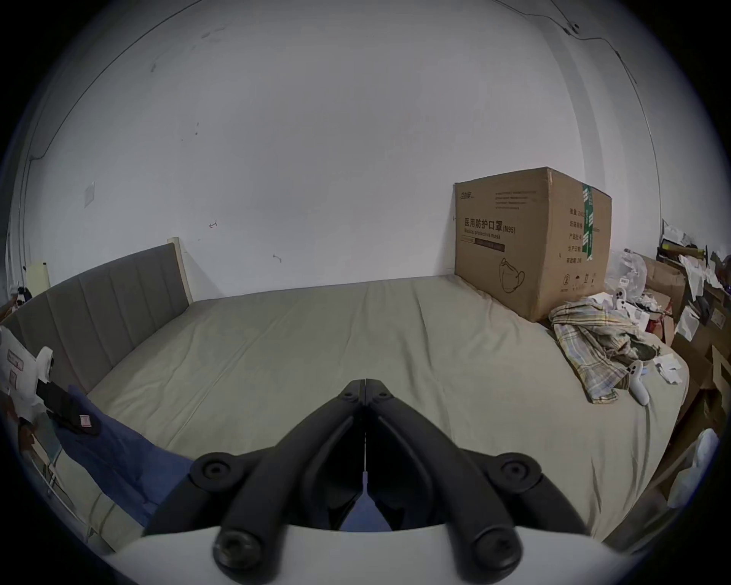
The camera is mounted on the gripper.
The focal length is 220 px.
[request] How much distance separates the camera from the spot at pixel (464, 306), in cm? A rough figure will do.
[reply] 71 cm
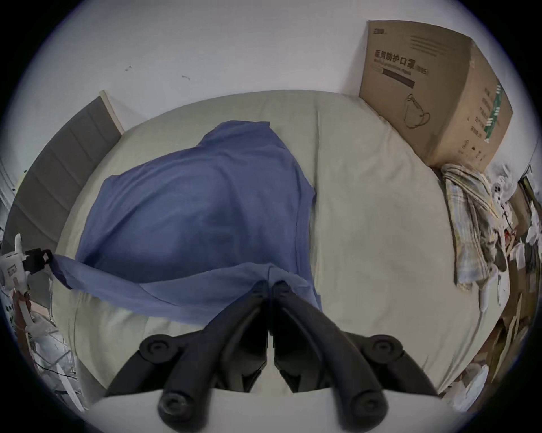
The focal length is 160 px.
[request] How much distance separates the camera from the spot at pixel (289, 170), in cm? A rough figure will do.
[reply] 31 cm
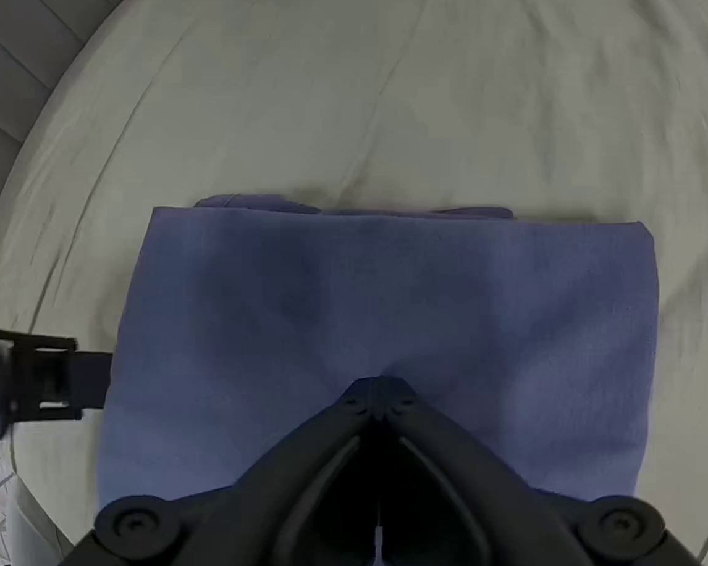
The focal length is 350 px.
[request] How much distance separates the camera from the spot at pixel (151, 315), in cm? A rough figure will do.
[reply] 14 cm
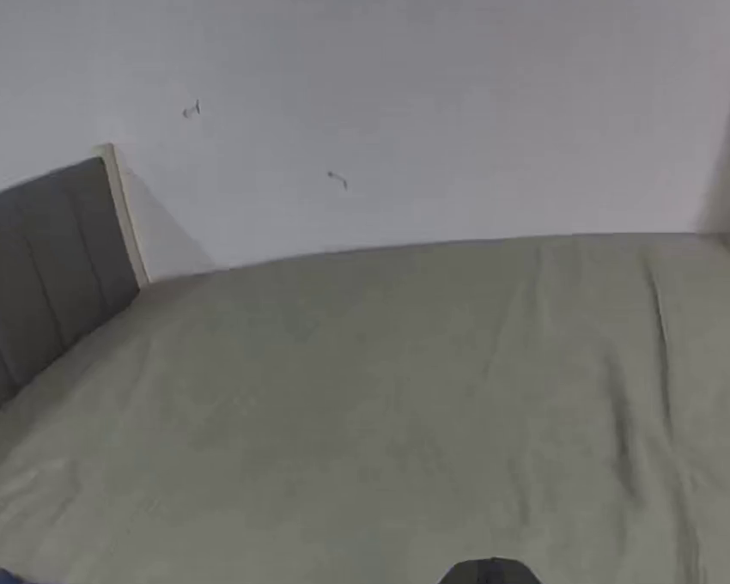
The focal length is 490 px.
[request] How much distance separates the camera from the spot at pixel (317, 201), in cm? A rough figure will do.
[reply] 111 cm
